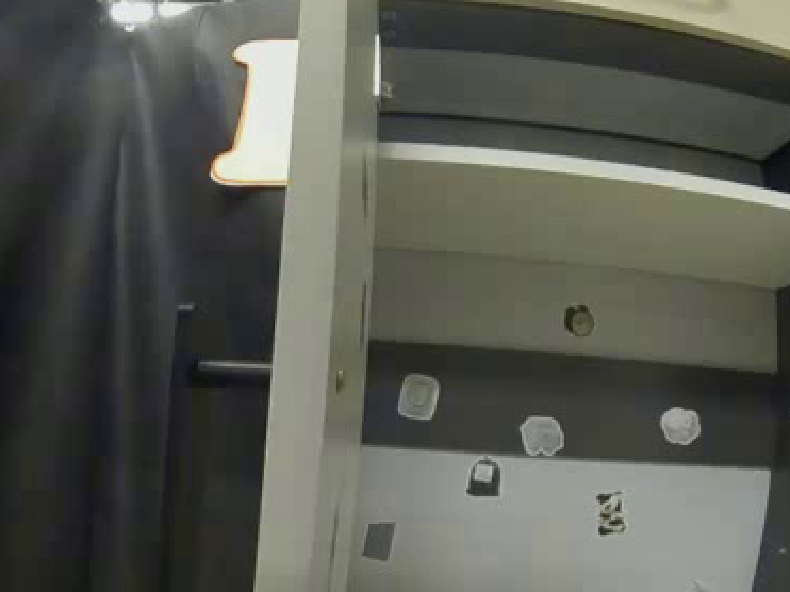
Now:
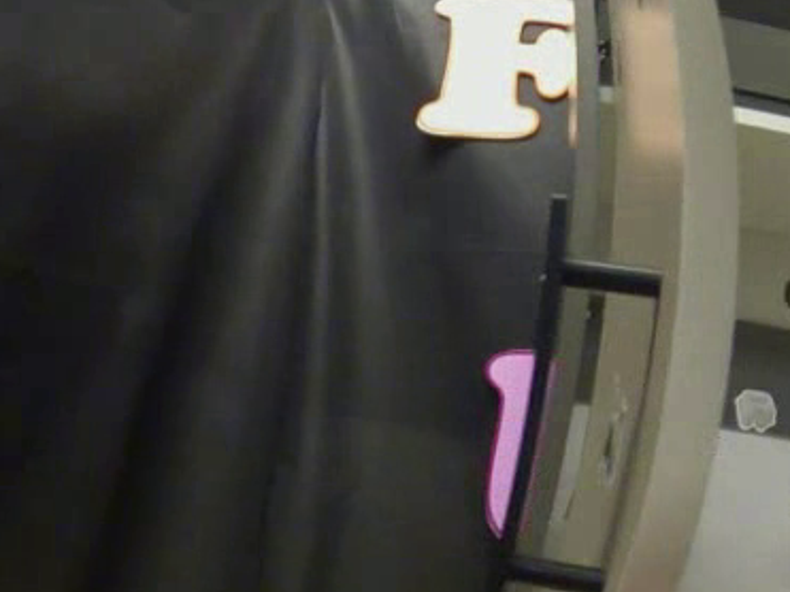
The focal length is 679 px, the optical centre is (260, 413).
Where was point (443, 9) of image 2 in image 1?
[242, 56]
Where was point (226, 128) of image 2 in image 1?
[18, 192]
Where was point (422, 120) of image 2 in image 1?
[216, 171]
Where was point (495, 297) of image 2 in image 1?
hidden
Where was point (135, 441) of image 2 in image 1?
out of view
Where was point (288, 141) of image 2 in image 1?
[81, 200]
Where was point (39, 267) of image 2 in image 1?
out of view
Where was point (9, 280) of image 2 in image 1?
out of view
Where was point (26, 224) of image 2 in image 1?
out of view
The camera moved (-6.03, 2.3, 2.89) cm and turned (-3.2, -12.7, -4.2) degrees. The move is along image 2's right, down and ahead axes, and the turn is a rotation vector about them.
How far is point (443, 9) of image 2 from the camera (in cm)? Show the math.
Same point in image 1: (242, 56)
Lens distortion: too large to triangulate
Estimated depth: about 78.8 cm
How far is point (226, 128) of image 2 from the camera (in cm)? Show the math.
Same point in image 1: (18, 192)
Lens distortion: too large to triangulate
Estimated depth: about 76.3 cm
